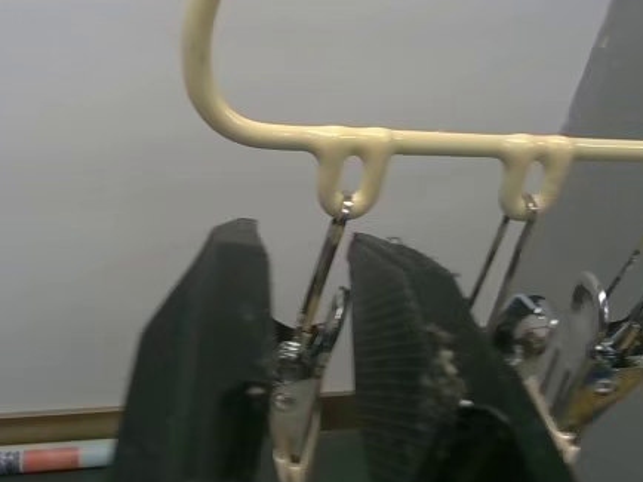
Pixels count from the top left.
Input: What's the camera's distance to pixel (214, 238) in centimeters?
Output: 9.0 centimeters.
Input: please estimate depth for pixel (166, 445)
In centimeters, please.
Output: 5.9 centimeters.
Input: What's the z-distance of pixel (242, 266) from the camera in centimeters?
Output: 8.0 centimeters.
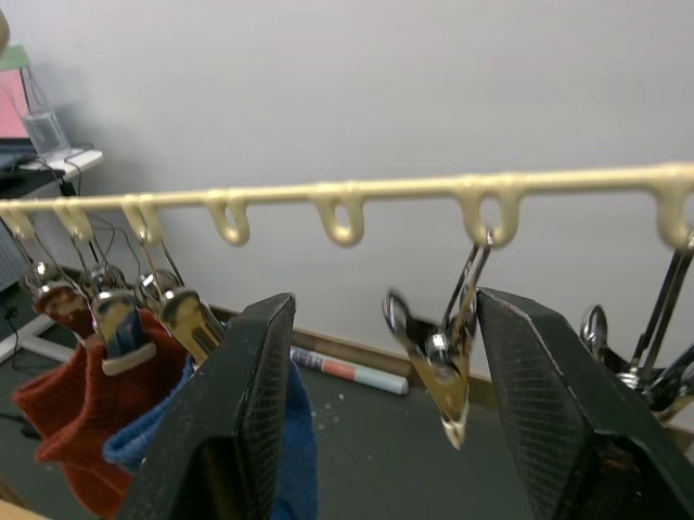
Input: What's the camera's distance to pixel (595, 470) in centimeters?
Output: 6.0 centimeters.
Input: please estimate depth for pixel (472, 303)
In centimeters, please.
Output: 12.1 centimeters.
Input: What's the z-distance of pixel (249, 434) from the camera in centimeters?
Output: 6.2 centimeters.
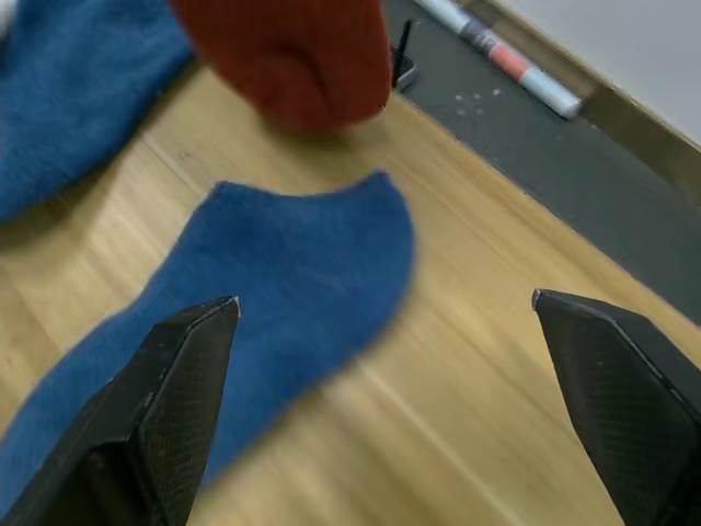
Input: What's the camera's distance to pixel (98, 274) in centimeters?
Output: 20.2 centimeters.
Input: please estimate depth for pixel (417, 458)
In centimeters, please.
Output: 17.5 centimeters.
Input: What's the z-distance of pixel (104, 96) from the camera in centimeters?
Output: 22.7 centimeters.
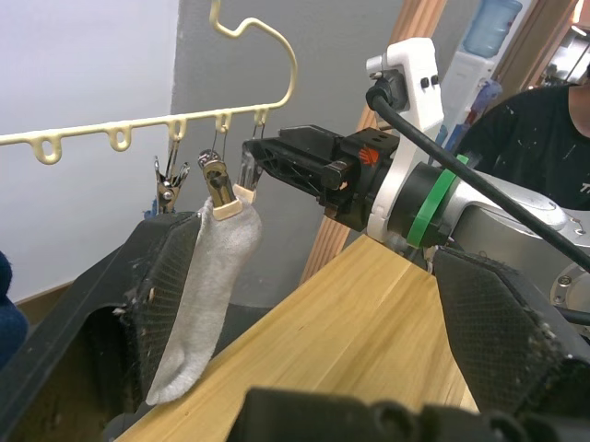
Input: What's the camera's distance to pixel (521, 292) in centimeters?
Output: 7.2 centimeters.
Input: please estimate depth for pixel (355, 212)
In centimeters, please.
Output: 22.1 centimeters.
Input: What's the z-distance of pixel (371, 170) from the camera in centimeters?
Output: 20.9 centimeters.
